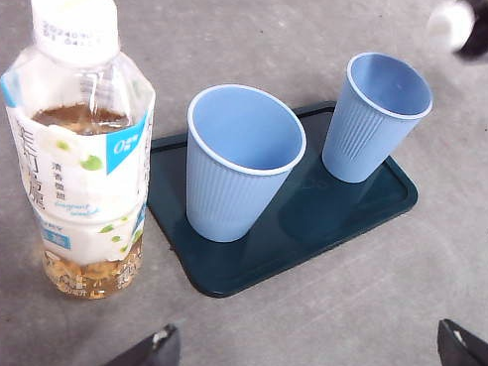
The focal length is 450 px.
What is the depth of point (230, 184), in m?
0.300
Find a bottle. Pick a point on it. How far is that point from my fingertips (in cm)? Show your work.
Where the fingertips would meet: at (313, 336), depth: about 12.3 cm
Bottle: at (78, 98), depth: about 19.1 cm
Forward = object depth - fingertip depth = 19.1 - 12.3 = 6.8 cm
Right of the fingertips: about -9.9 cm
Down from the fingertips: about -8.4 cm
Total distance = sqrt(forward^2 + right^2 + down^2) = sqrt(6.8^2 + (-9.9)^2 + (-8.4)^2) = 14.7 cm
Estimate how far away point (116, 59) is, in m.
0.196
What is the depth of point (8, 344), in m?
0.287
